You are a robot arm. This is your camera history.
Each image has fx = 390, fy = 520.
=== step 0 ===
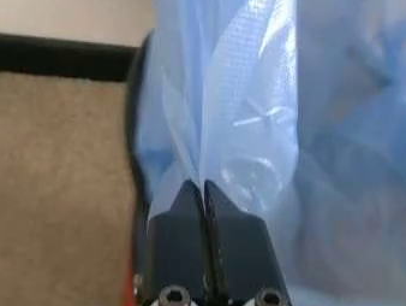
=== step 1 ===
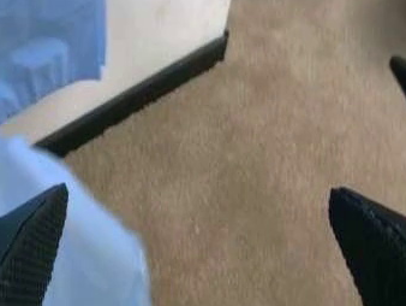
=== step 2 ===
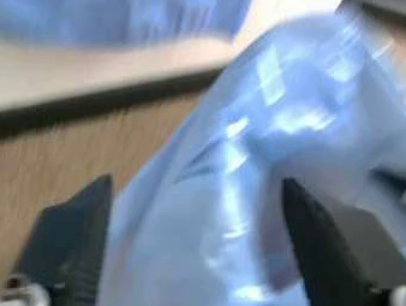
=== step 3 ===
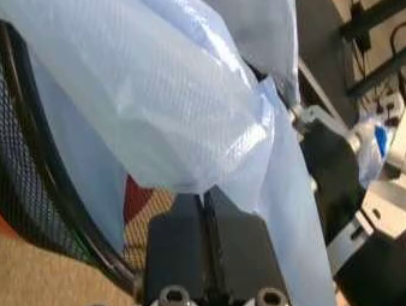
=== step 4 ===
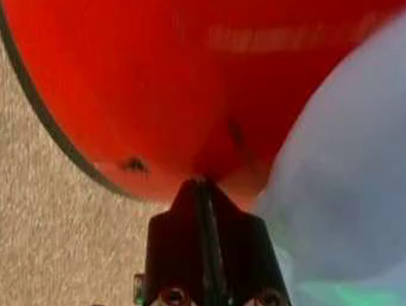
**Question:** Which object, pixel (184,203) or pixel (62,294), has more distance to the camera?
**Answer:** pixel (62,294)

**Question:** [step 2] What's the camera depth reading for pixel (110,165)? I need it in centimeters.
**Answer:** about 61.7 centimeters

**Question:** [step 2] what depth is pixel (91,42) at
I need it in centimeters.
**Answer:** about 46.5 centimeters

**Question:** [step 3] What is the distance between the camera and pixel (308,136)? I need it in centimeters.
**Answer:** about 25.4 centimeters

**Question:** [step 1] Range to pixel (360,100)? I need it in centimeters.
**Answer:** about 87.8 centimeters

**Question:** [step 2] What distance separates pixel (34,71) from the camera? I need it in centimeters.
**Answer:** about 52.0 centimeters

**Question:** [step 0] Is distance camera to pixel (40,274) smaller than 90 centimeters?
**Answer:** yes

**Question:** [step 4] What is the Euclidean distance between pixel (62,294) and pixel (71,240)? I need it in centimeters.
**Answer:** about 3.1 centimeters

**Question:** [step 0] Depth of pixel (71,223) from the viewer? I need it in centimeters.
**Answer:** about 47.9 centimeters

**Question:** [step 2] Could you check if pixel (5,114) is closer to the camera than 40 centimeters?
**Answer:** no

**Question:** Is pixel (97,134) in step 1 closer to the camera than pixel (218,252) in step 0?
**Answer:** no

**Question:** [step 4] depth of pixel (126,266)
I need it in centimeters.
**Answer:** about 30.6 centimeters

